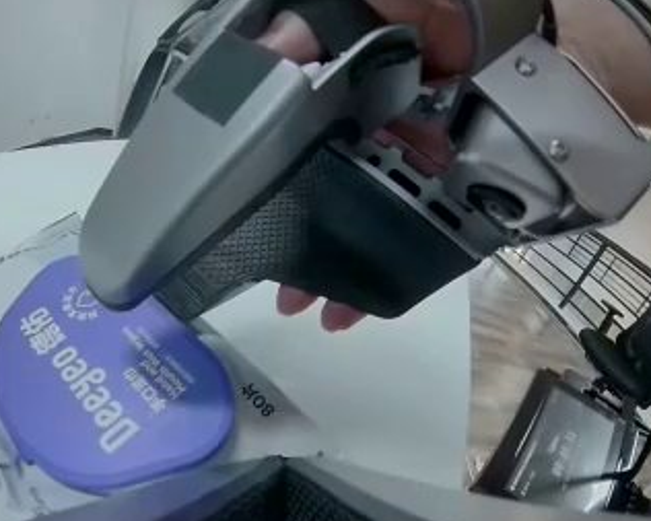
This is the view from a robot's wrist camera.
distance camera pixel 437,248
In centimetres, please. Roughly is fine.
Approximately 12 cm
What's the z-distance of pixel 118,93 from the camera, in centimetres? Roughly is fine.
Approximately 347 cm
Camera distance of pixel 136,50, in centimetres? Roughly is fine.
Approximately 324 cm
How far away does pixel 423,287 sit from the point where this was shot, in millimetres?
Approximately 126 mm
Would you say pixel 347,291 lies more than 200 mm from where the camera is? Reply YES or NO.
NO
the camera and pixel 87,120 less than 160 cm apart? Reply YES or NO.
NO
